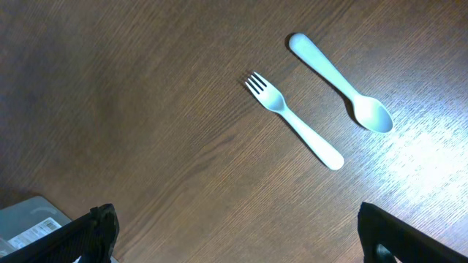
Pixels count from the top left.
The left-right offset of the white fork at pixel (265, 92) with respect to the end effector is forty millimetres to the right.
The distance from the fingertips to the white spoon at pixel (371, 112) is two hundred fifty-eight millimetres.
The white fork at pixel (265, 92) lies ahead of the gripper tips, along the gripper axis, by two hundred thirteen millimetres.
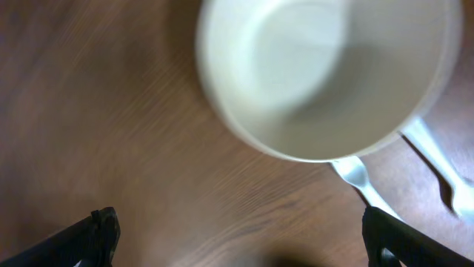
The left-right offset of the white spoon at pixel (349, 167) with respect to the end effector is one hundred sixteen millimetres to the right.
The white spoon at pixel (349, 167) lies ahead of the gripper tips, along the gripper axis, by one hundred thirty-five millimetres.
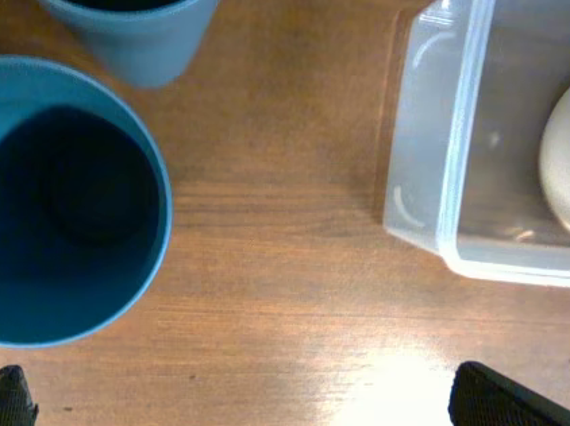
The left-right offset of the cup at pixel (18, 196) with respect to the end effector is one hundred twenty-four millimetres to the left.
The container at pixel (507, 43) lies ahead of the gripper tips, along the gripper axis, by two hundred ninety-four millimetres.
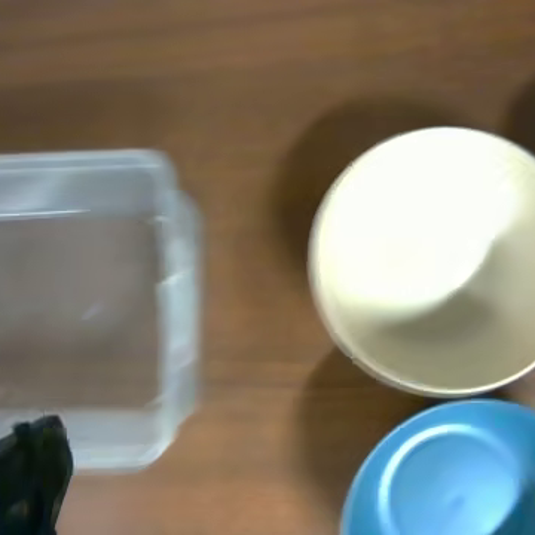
The left-right offset of the blue bowl at pixel (458, 474) with respect to the end effector is one hundred thirteen millimetres to the right.
The container at pixel (15, 259) lies ahead of the gripper tips, along the gripper axis, by two hundred eighty-three millimetres.
